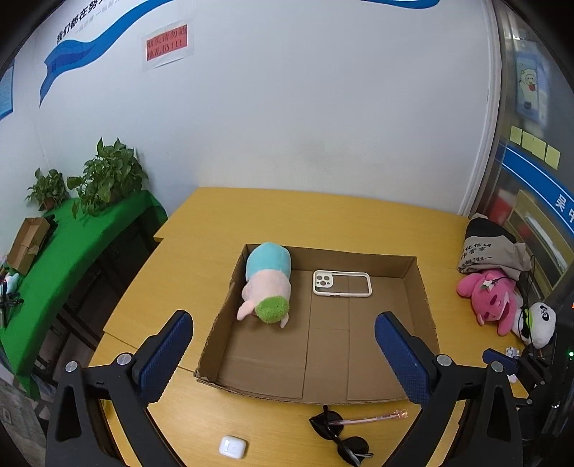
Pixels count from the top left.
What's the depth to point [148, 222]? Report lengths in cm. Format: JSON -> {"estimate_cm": 108.6}
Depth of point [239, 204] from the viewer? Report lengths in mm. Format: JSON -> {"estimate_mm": 824}
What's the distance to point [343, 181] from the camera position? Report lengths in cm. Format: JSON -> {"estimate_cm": 84.4}
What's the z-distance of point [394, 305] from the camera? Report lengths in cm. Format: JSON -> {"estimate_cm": 48.0}
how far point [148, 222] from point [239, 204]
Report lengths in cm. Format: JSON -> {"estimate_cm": 65.4}
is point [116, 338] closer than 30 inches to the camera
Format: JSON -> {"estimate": true}
